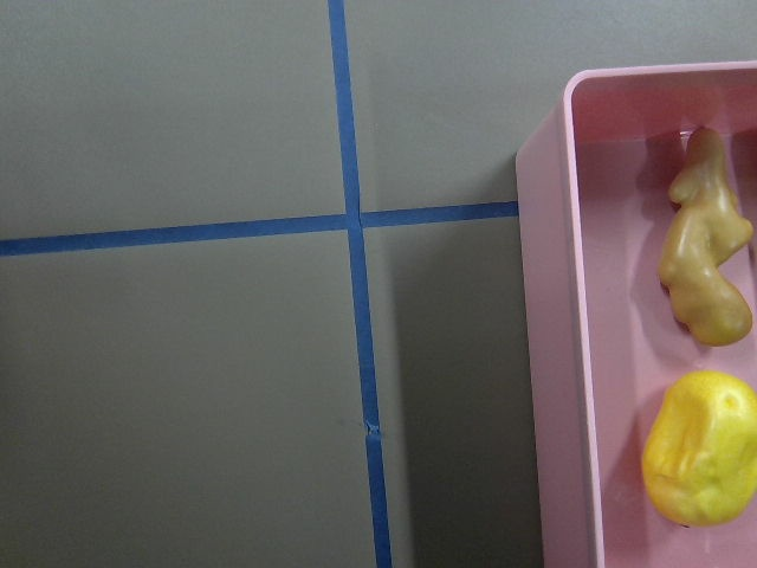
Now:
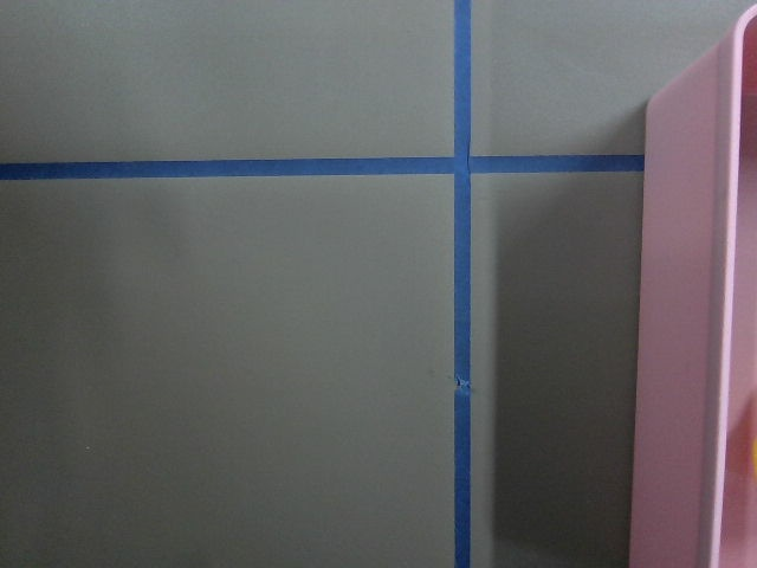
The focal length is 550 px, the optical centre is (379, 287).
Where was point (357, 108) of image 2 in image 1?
[251, 174]
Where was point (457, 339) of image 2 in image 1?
[363, 385]
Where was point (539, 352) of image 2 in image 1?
[442, 390]
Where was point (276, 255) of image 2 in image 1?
[180, 319]
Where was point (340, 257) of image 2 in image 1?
[243, 316]
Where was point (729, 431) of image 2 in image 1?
[622, 448]
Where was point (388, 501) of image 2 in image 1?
[309, 554]
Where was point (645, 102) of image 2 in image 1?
[514, 153]
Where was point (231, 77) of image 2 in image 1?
[125, 151]
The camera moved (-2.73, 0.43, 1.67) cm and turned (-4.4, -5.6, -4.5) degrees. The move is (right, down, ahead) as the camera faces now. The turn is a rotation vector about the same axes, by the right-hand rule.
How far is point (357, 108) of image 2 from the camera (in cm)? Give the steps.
In image 1: (251, 174)
Lens distortion: small
Without the rotation = (251, 174) rotated by (4.4, 5.6, 4.5) degrees = (315, 124)
Disparity in x = 315 - 357 = -42 px
Pixels from centre = 315 - 379 = -64 px
Depth = (focal length * move right - pixels from centre * move ahead) / disparity = (550 * (-2.73) - (-64) * 1.67) / (-42) = (-1501.5 - (-106.88)) / (-42) = -1394.62 / (-42) = 33.2 cm
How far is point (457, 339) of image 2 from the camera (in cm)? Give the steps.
In image 1: (363, 385)
Lens distortion: small
Without the rotation = (363, 385) rotated by (4.4, 5.6, 4.5) degrees = (411, 343)
Disparity in x = 411 - 457 = -46 px
Pixels from centre = 411 - 379 = 32 px
Depth = (focal length * move right - pixels from centre * move ahead) / disparity = (550 * (-2.73) - 32 * 1.67) / (-46) = (-1501.5 - 53.44) / (-46) = -1554.94 / (-46) = 33.8 cm
